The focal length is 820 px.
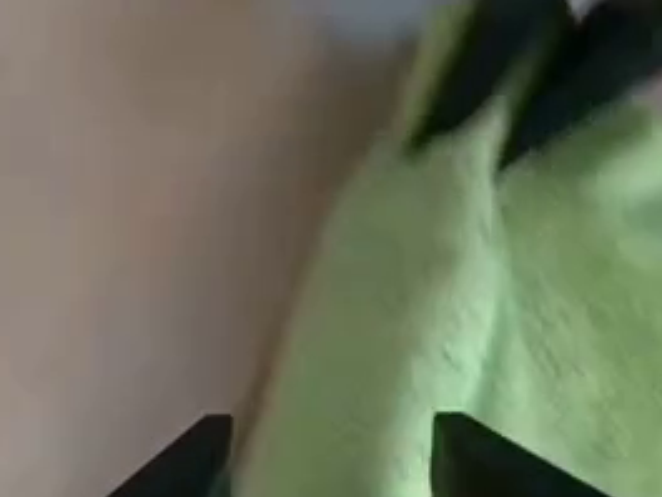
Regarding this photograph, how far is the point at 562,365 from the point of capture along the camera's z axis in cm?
19.5

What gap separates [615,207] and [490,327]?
55 mm

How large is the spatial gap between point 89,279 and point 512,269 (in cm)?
10.0

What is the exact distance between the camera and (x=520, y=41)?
0.18 meters

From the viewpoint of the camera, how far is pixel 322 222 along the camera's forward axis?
0.18 meters

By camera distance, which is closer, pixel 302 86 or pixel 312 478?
pixel 312 478

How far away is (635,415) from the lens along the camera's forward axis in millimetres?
199

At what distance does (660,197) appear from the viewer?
0.22 metres

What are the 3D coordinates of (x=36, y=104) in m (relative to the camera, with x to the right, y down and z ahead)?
(-0.059, -0.029, 0.159)

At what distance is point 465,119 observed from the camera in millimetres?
188

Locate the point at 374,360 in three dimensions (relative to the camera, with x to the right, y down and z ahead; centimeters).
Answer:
(0.8, 2.2, 16.1)

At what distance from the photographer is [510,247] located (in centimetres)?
19.9

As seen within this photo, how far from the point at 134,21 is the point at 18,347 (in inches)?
3.07

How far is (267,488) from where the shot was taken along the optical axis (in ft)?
0.49

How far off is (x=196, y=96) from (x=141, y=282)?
0.05 meters

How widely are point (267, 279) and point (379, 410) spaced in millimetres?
36

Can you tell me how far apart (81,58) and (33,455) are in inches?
3.23

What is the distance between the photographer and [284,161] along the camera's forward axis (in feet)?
0.60

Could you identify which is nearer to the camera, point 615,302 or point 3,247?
point 3,247

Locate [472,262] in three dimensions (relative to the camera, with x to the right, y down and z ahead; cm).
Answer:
(2.9, 0.3, 17.5)

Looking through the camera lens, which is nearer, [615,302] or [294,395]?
[294,395]
